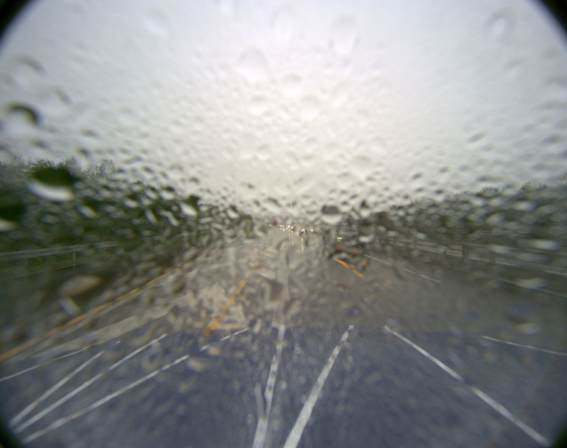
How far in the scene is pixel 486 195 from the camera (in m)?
37.1

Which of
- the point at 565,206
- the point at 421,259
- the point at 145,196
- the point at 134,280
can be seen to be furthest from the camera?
the point at 565,206

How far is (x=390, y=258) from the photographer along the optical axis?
32.0 feet

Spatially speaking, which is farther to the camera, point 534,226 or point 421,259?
point 534,226

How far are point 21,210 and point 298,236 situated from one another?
75.5 feet

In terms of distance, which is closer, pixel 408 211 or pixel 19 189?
pixel 19 189

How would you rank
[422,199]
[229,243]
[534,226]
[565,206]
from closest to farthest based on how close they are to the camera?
1. [229,243]
2. [565,206]
3. [534,226]
4. [422,199]

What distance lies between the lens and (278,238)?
24.1 m

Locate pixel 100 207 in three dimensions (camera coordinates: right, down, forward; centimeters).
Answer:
(-1473, -147, 1588)

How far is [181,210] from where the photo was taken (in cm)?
3090

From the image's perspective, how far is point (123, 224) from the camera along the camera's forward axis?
18590mm

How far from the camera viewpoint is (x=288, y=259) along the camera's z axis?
9527mm

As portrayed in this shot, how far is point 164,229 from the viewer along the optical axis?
1022 inches

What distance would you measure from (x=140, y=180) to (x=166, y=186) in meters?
10.3

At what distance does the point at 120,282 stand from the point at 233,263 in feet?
12.6

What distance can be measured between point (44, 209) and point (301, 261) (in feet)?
50.2

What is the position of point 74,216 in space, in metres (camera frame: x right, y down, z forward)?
(-14.30, -0.63, 13.53)

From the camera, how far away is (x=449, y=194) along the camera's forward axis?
48603 mm

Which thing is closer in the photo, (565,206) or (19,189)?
(19,189)

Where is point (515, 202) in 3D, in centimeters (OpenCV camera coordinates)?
(3843, -387, 3307)

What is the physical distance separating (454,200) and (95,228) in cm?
6125

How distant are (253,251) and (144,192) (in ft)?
64.1

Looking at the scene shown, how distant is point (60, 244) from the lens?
40.2 feet
